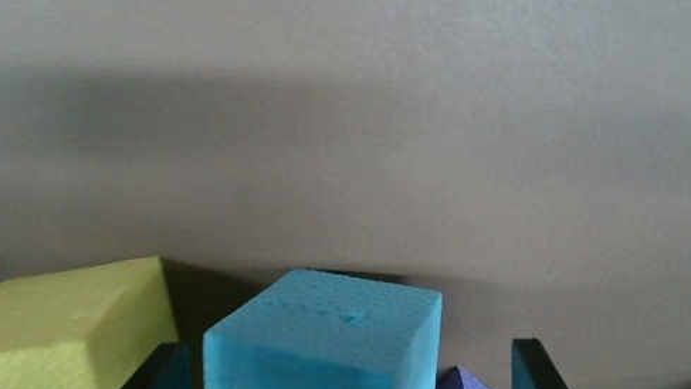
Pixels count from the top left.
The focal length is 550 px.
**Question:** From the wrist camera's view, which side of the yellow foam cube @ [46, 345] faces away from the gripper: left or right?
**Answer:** left

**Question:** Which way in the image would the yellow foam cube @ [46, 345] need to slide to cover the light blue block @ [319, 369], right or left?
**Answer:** right

